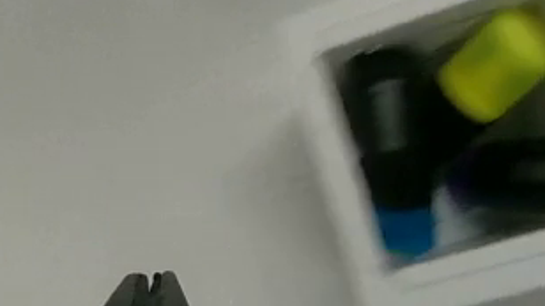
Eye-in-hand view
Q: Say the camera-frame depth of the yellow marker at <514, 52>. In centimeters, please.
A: The depth is 22.7 centimeters.
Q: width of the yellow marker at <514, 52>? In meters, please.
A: Maybe 0.026 meters.
